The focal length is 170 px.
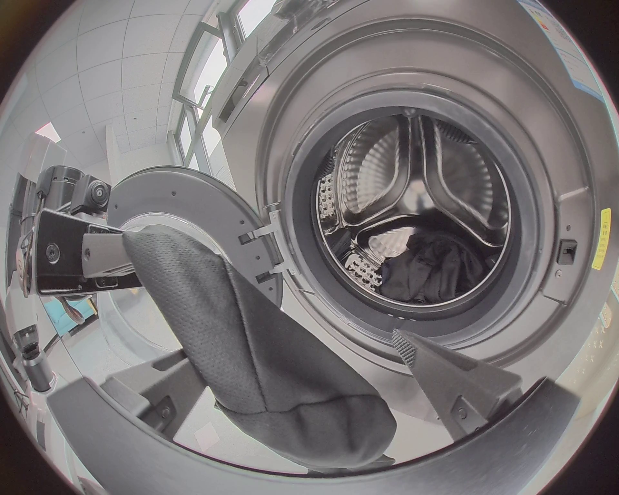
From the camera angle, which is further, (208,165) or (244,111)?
(208,165)

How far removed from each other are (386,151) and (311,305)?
415 mm

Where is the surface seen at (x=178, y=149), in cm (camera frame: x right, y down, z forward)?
(-277.8, -206.5, 265.2)

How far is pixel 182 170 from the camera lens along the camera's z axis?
0.23m

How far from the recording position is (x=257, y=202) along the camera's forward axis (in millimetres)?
301

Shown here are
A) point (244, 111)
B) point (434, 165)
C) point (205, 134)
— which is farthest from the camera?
point (205, 134)

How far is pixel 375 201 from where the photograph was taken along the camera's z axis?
444 mm

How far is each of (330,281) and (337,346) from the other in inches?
6.01

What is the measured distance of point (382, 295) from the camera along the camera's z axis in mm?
324

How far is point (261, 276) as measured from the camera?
292 mm

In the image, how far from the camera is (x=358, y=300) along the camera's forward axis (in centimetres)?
30.2

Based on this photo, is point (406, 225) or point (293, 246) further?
point (406, 225)

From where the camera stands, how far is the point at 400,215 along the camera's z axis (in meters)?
0.40

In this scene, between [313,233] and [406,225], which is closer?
[313,233]

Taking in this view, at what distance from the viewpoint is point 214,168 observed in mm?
2016

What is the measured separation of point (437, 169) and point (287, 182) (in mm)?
333

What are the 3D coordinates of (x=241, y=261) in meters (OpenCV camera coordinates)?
(-0.118, 0.025, 0.276)

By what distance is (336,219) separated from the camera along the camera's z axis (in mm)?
559

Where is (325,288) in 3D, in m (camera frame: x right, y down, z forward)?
(0.028, 0.074, 0.290)

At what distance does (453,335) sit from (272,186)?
33.9 centimetres

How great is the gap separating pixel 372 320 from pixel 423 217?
11.19 inches

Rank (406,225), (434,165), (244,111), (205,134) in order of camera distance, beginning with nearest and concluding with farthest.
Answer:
(244,111) → (434,165) → (406,225) → (205,134)

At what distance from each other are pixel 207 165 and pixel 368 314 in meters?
2.80
